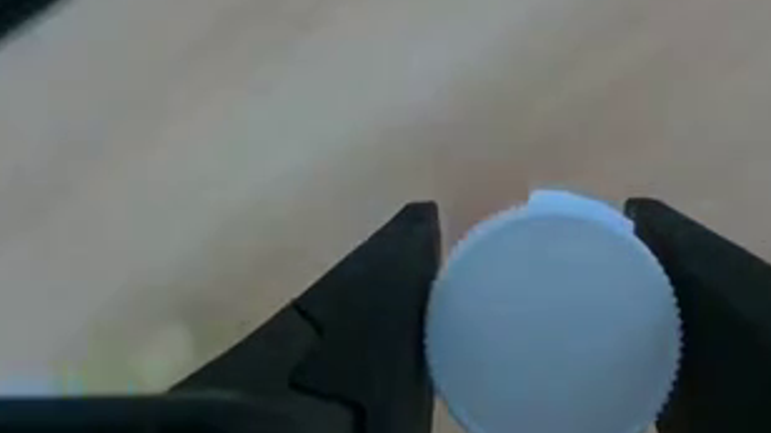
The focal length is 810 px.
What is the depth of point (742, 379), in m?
0.070
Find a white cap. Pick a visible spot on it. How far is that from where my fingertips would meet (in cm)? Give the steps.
Where the fingertips would meet: at (531, 240), depth ≈ 11.0 cm
White cap: at (551, 311), depth ≈ 8.0 cm
Ahead = object depth − fingertip depth = 8.0 − 11.0 = -3.0 cm
Right of the fingertips ≈ -0.1 cm
Down from the fingertips ≈ 0.2 cm
Total distance = √(ahead² + right² + down²) = √((-3.0)² + (-0.1)² + 0.2²) = 3.0 cm
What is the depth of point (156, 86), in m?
0.144
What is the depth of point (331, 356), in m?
0.065
